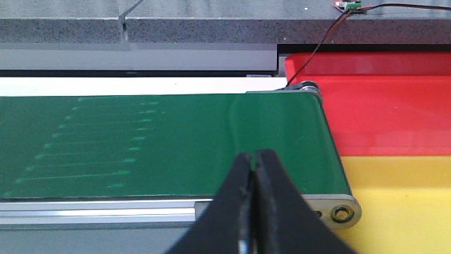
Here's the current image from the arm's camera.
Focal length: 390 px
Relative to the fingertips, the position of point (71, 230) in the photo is lower.
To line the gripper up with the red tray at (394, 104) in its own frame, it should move 18.1 cm to the right and 14.8 cm down.
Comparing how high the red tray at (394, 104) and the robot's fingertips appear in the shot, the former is higher.
